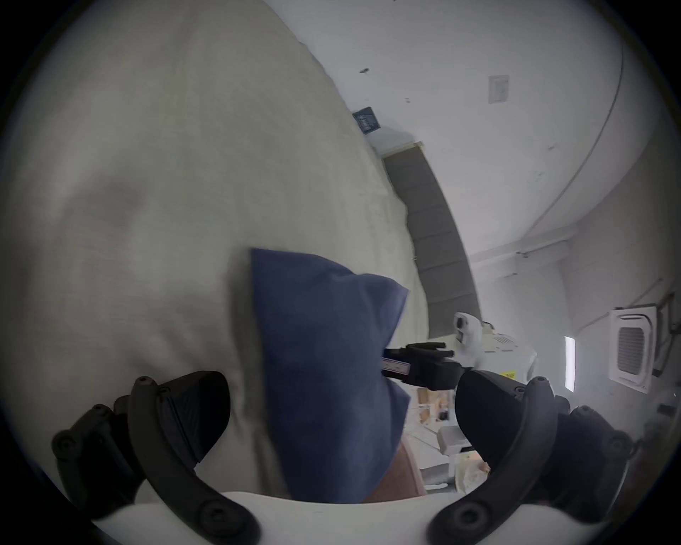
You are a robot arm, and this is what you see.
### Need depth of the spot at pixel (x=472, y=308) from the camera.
842 mm.

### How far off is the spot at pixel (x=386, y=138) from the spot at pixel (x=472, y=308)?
1096 mm.

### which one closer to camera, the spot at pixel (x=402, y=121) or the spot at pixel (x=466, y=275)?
The spot at pixel (x=466, y=275).

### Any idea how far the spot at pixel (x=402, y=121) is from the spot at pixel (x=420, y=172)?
406 mm.

